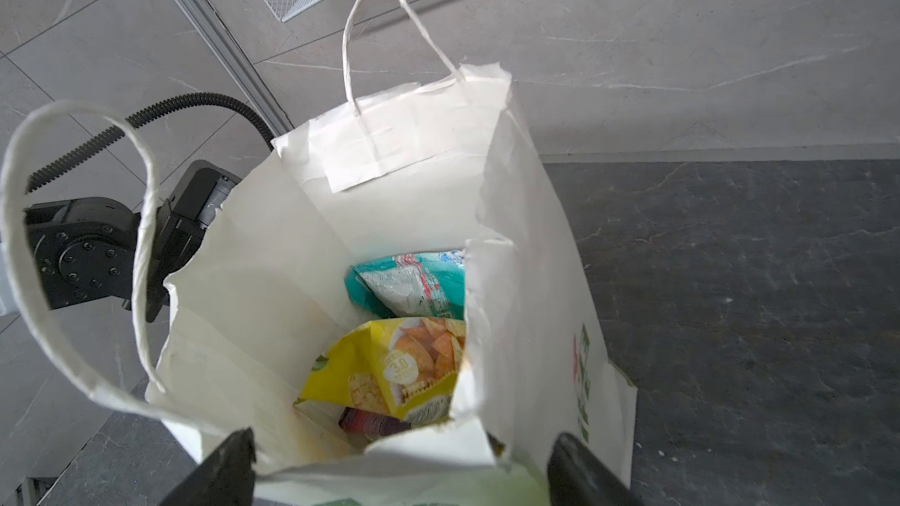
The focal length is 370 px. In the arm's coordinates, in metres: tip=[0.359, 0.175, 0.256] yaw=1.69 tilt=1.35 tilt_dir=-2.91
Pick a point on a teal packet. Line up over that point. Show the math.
Teal packet: pixel (404, 285)
Where the gripper would land: (397, 448)
Error right in the picture ≈ -0.048 m
Error up in the picture ≈ 0.163 m
Picture right, in the arm's axes = (cos(yaw), sin(yaw)) = (cos(1.69), sin(1.69)) = (-0.119, 0.993)
Picture up, in the arm's axes = (-sin(yaw), cos(yaw)) = (-0.993, -0.119)
Move = error right × picture right + error up × picture up = -0.048 × (-0.119, 0.993) + 0.163 × (-0.993, -0.119) = (-0.156, -0.067) m
New position = tip + move = (0.359, 0.175) + (-0.156, -0.067) = (0.203, 0.108) m
Length of the move = √((-0.156)² + (-0.067)²) = 0.170 m
Already lined up (within 0.02 m)? 0.170 ≥ 0.02, so no
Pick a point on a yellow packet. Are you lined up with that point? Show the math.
Yellow packet: pixel (389, 368)
Where the gripper would land: (397, 448)
Error right in the picture ≈ -0.037 m
Error up in the picture ≈ 0.068 m
Picture right, in the arm's axes = (cos(yaw), sin(yaw)) = (cos(1.69), sin(1.69)) = (-0.119, 0.993)
Picture up, in the arm's axes = (-sin(yaw), cos(yaw)) = (-0.993, -0.119)
Move = error right × picture right + error up × picture up = -0.037 × (-0.119, 0.993) + 0.068 × (-0.993, -0.119) = (-0.063, -0.045) m
New position = tip + move = (0.359, 0.175) + (-0.063, -0.045) = (0.296, 0.130) m
Length of the move = √((-0.063)² + (-0.045)²) = 0.077 m
Lined up (within 0.02 m)? 0.077 ≥ 0.02, so no
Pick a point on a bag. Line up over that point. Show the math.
Bag: pixel (411, 170)
Where the gripper would land: (397, 448)
Error right in the picture ≈ -0.004 m
Error up in the picture ≈ 0.173 m
Picture right, in the arm's axes = (cos(yaw), sin(yaw)) = (cos(1.69), sin(1.69)) = (-0.119, 0.993)
Picture up, in the arm's axes = (-sin(yaw), cos(yaw)) = (-0.993, -0.119)
Move = error right × picture right + error up × picture up = -0.004 × (-0.119, 0.993) + 0.173 × (-0.993, -0.119) = (-0.171, -0.025) m
New position = tip + move = (0.359, 0.175) + (-0.171, -0.025) = (0.188, 0.150) m
Length of the move = √((-0.171)² + (-0.025)²) = 0.173 m
Already lined up (within 0.02 m)? 0.173 ≥ 0.02, so no
